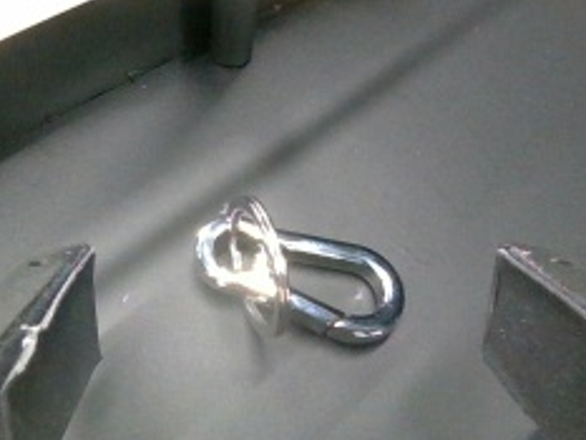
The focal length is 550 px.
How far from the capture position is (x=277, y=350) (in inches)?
4.82

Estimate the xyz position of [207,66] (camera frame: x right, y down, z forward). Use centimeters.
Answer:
(-2.5, -4.5, 16.0)

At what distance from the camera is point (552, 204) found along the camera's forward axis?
156 millimetres

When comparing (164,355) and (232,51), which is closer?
(164,355)

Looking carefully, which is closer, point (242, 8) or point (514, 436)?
point (514, 436)

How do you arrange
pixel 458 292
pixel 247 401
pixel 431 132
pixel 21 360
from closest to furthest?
pixel 21 360
pixel 247 401
pixel 458 292
pixel 431 132

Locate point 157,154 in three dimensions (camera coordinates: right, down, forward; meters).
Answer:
(-0.036, -0.017, 0.142)

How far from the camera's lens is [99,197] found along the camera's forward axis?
133mm

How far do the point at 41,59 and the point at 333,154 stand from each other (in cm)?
7.8

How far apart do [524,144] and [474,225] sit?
0.035 metres

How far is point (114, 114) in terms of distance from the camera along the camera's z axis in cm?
14.6

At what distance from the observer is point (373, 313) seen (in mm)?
129

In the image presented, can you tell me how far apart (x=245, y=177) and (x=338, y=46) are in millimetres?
58

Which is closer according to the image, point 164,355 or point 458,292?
point 164,355

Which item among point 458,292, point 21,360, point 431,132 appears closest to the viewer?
point 21,360

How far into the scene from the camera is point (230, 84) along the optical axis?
0.158 m

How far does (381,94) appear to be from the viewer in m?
0.166

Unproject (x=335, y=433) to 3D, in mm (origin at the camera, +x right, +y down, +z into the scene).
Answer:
(9, 46, 116)

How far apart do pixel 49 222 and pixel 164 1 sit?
2.57 inches

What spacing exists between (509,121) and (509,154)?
0.041 ft

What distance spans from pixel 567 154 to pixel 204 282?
112 millimetres

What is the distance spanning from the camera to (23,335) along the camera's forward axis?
6.7 cm

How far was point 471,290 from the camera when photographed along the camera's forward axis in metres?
0.139
